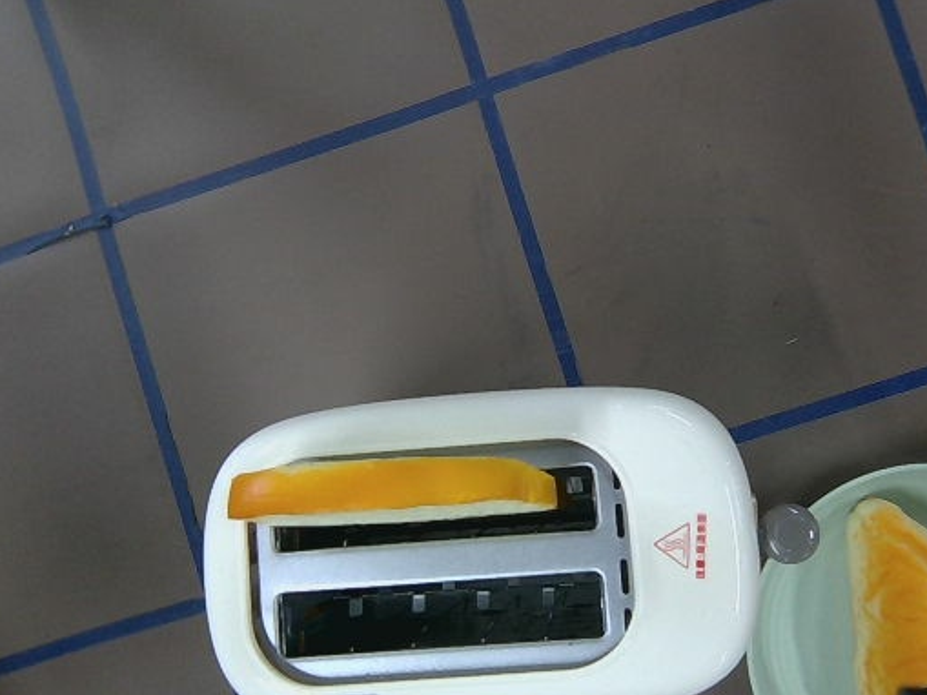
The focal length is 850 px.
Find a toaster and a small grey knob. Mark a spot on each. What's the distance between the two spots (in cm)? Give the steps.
Toaster: pixel (605, 603), depth ≈ 33.2 cm
Small grey knob: pixel (791, 535), depth ≈ 34.5 cm
Offset across the image ≈ 8.0 cm
Depth offset = 34.5 - 33.2 = 1.3 cm
Straight-line distance = sqrt(offset across the image^2 + depth offset^2) = sqrt(8.0^2 + 1.3^2) = 8.1 cm
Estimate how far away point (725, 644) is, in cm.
32.2
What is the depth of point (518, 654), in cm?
33.3
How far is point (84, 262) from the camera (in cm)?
51.1
